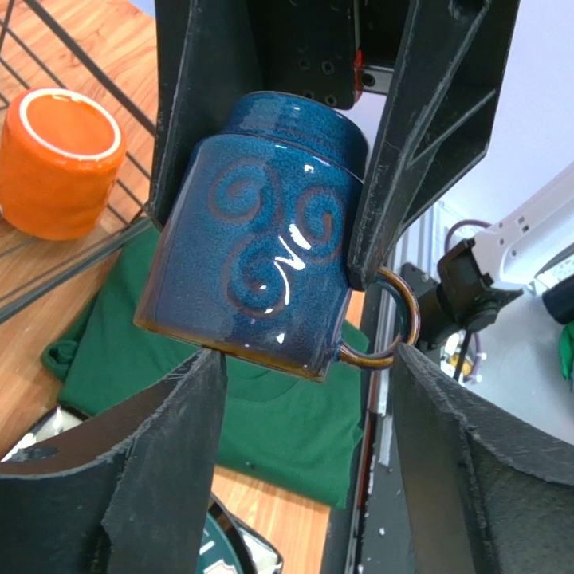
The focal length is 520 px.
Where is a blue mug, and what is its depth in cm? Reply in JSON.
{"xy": [245, 296], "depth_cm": 13.9}
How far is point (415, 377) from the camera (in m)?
0.11
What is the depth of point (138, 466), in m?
0.07
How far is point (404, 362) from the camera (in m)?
0.12
